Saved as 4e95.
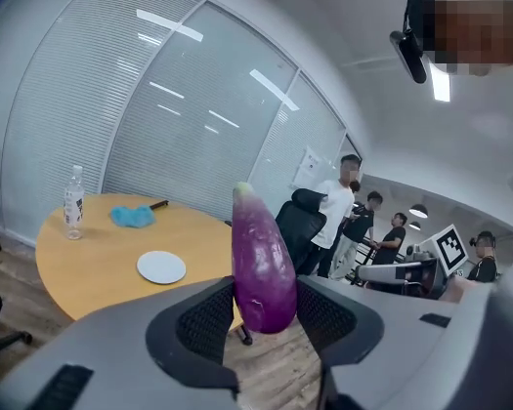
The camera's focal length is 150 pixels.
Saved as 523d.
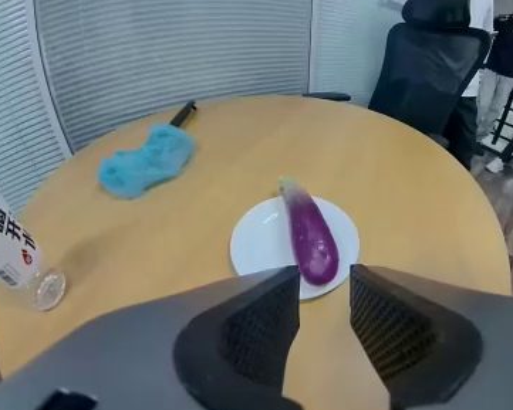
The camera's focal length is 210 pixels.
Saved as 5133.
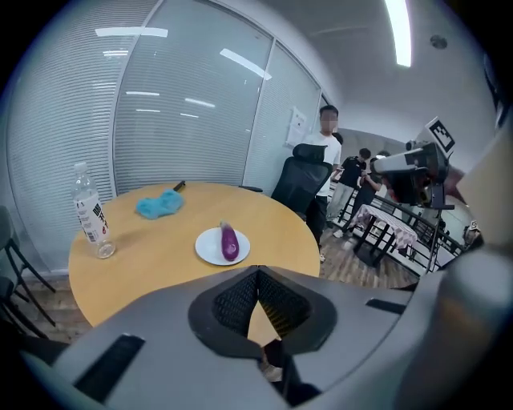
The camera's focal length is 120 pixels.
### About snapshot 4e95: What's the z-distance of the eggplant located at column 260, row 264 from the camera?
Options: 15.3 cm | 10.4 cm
10.4 cm

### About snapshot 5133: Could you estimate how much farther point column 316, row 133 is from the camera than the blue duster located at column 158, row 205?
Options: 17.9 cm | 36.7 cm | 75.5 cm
75.5 cm

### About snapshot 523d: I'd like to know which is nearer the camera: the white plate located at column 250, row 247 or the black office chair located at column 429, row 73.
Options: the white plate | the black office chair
the white plate

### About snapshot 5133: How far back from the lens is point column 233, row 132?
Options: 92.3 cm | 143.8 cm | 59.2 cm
92.3 cm

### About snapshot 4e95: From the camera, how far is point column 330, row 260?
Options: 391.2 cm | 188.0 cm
188.0 cm

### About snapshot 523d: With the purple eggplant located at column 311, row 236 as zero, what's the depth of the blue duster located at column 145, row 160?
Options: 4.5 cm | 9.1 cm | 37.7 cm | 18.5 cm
18.5 cm

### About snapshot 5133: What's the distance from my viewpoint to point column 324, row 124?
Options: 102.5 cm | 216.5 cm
102.5 cm

